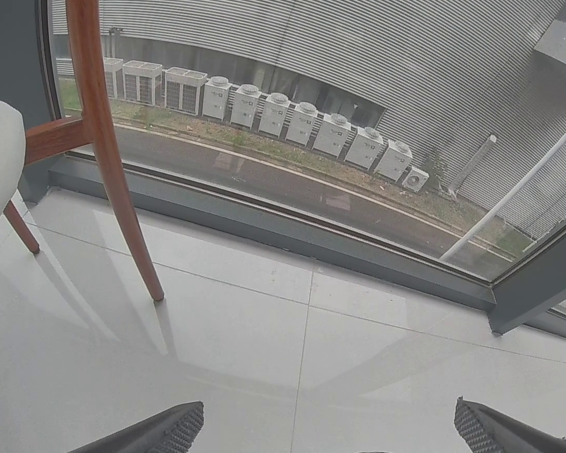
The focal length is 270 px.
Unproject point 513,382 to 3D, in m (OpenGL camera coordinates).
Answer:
(0.717, -0.466, -0.565)

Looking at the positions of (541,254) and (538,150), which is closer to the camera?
(538,150)

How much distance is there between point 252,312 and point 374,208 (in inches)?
15.44

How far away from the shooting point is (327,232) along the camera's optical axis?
0.706 m

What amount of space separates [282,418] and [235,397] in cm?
9.6

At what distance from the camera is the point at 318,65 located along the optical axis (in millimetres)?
473

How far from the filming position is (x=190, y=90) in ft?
1.791

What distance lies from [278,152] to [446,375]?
695 millimetres

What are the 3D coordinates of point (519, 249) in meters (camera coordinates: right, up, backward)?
(0.715, -0.041, -0.636)

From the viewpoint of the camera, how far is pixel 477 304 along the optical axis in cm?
71.7

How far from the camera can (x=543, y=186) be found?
1.623 feet

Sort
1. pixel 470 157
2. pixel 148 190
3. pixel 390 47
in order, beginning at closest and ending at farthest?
pixel 390 47 → pixel 470 157 → pixel 148 190

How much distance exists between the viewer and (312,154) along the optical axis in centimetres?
60.2

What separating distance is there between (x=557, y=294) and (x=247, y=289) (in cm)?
84.3

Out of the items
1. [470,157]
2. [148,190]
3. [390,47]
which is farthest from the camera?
[148,190]

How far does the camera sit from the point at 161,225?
0.659 metres

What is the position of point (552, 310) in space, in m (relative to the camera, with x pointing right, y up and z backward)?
(1.170, -0.318, -0.791)

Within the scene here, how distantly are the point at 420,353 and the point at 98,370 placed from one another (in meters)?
0.725

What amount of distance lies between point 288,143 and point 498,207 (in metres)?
0.550

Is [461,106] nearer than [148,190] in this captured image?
Yes

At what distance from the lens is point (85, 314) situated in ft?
1.546

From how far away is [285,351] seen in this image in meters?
0.519

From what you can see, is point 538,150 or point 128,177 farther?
point 128,177
